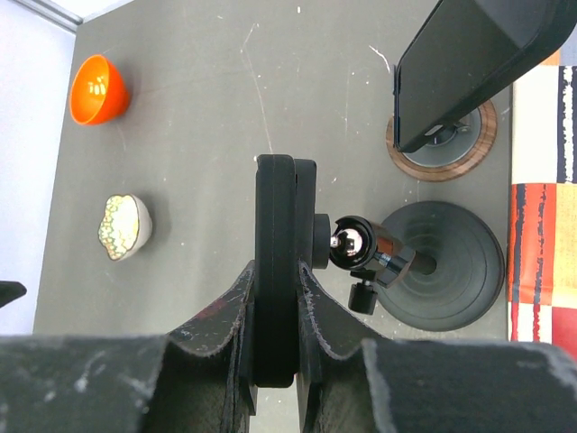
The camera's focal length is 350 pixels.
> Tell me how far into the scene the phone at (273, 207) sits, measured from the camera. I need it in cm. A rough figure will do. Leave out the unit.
11
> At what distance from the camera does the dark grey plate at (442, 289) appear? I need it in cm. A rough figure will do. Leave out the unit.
29
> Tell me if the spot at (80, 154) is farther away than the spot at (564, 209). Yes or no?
Yes.
